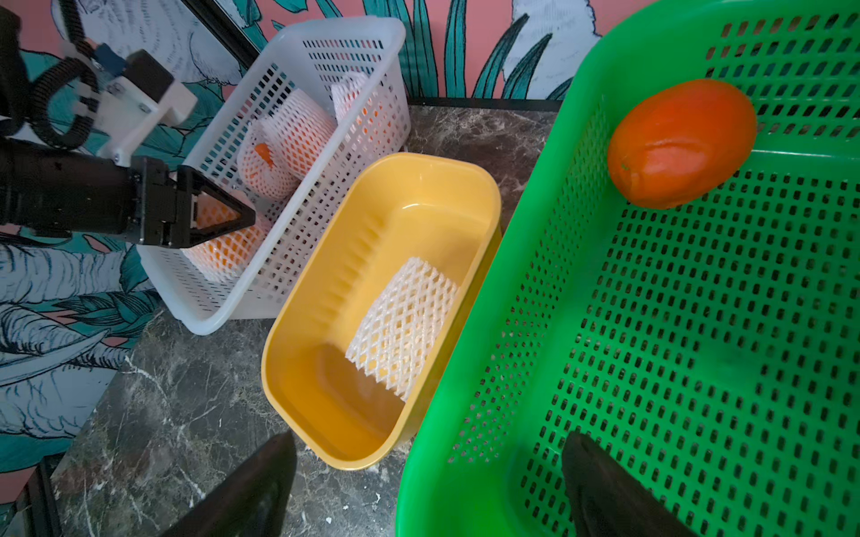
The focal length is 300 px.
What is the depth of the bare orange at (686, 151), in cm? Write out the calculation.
Physical size ≈ 6.9 cm
Opposite edges: (654, 94), (709, 190)
Size in the image = √((709 - 654)² + (190 - 94)²) = 111 px
Distance = focal length · physical size / size in the image = 300 · 6.9 / 111 = 18.6 cm
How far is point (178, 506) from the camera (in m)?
0.345
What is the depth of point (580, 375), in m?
0.221
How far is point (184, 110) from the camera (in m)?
0.273
